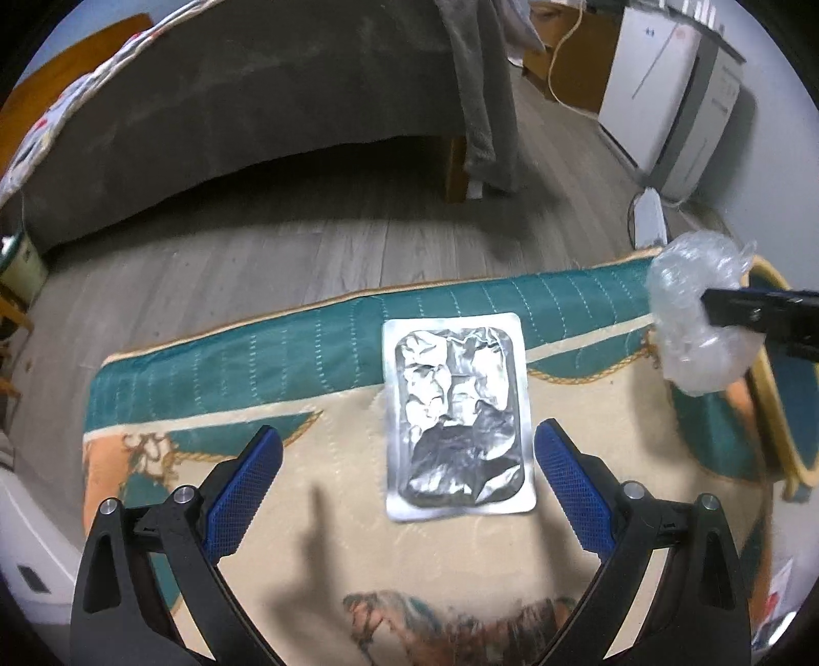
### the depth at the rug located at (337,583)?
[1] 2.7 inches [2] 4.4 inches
[2] 4.4 inches

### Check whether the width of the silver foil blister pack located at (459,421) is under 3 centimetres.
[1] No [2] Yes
[1] No

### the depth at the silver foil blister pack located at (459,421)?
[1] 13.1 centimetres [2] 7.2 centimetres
[1] 13.1 centimetres

